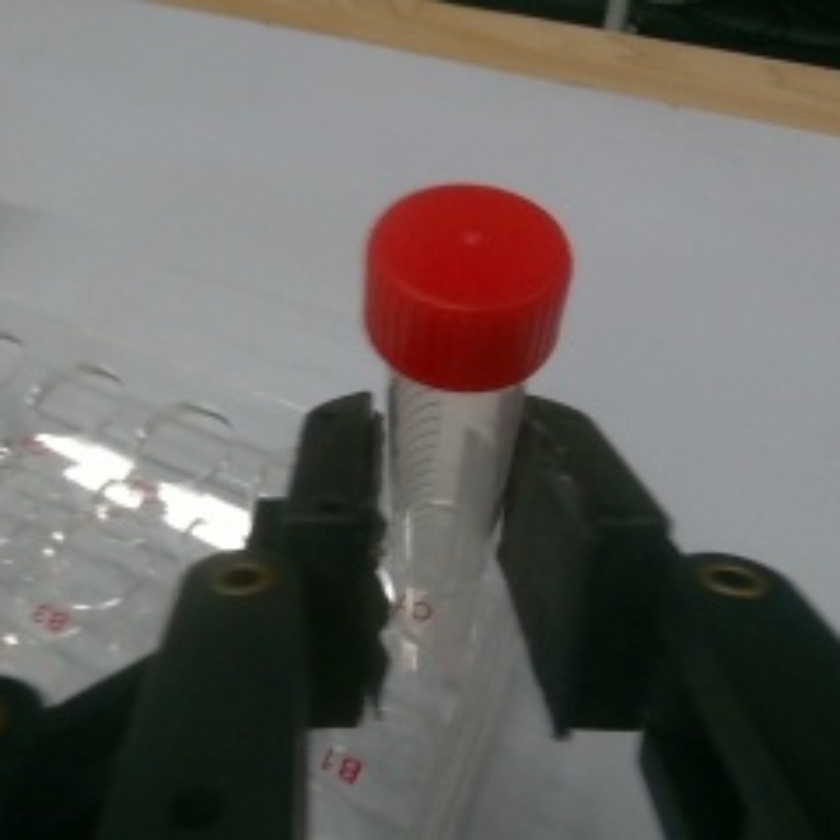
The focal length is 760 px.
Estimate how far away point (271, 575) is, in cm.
7.0
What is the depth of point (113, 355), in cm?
24.1
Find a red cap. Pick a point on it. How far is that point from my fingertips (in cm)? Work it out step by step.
Where the fingertips would meet: pixel (426, 463), depth ~ 11.2 cm
Red cap: pixel (467, 246), depth ~ 6.3 cm
Forward = object depth - fingertip depth = 6.3 - 11.2 = -4.9 cm
Right of the fingertips ~ -0.1 cm
Down from the fingertips ~ -2.1 cm
Distance = sqrt(forward**2 + right**2 + down**2) = sqrt((-4.9)**2 + (-0.1)**2 + (-2.1)**2) = 5.3 cm
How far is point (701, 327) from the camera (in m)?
0.240
